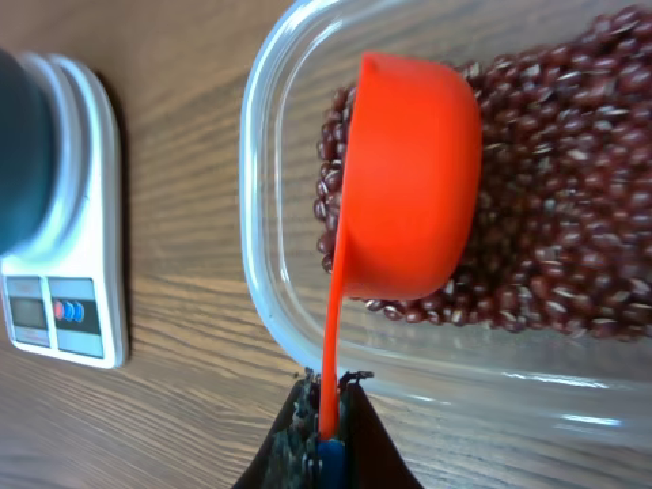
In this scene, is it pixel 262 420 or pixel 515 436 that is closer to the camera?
pixel 515 436

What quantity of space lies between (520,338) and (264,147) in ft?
0.377

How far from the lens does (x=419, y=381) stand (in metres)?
0.185

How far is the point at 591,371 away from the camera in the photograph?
0.487 feet

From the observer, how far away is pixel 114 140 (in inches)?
11.69

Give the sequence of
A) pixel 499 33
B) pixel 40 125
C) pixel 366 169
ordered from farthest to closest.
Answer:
pixel 40 125 > pixel 499 33 > pixel 366 169

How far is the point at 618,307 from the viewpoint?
0.117 meters

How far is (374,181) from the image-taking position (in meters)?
0.091

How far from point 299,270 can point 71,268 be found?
0.600 ft

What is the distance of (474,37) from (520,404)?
0.143 meters

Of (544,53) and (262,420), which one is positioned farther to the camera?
(262,420)

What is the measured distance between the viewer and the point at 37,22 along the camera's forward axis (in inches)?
15.37

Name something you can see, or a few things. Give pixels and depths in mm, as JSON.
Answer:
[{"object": "orange plastic scoop", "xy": [410, 177], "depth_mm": 91}]

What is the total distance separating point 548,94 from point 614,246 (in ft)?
0.168

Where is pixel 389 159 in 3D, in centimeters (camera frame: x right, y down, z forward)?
(1.3, -1.8, 9.1)

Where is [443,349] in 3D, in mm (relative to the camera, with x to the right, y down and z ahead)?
(48, 43, 178)

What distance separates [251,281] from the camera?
0.136 m

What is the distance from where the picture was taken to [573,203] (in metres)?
0.131
